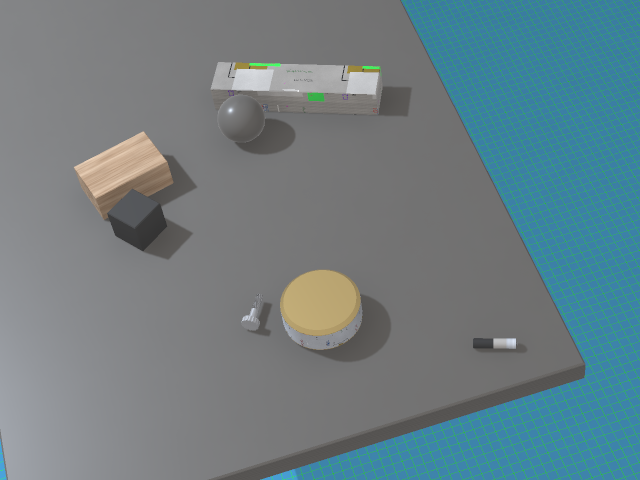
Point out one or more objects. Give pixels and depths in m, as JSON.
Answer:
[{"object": "battery", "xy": [494, 343], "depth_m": 1.352}, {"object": "block", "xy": [137, 219], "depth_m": 1.464}]

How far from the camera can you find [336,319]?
136.1 cm

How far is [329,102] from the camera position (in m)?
1.575

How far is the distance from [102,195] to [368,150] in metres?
0.313

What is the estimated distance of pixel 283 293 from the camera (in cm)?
139.2

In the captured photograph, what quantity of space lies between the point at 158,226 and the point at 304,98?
0.240 m

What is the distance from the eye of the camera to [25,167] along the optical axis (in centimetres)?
159.1

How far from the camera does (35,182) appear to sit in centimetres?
157.4

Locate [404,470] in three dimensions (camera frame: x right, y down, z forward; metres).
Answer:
(0.142, 0.386, 2.208)

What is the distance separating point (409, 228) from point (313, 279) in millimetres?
140

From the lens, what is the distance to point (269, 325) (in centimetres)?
140.9

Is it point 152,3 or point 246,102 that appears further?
point 152,3

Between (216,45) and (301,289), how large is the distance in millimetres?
438

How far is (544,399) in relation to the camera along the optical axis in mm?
2263

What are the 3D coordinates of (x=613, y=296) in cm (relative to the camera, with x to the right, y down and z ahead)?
(52.9, 10.2, 237.8)

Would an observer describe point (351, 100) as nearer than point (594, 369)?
Yes

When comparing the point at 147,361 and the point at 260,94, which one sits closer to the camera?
the point at 147,361

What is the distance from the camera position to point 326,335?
1357mm
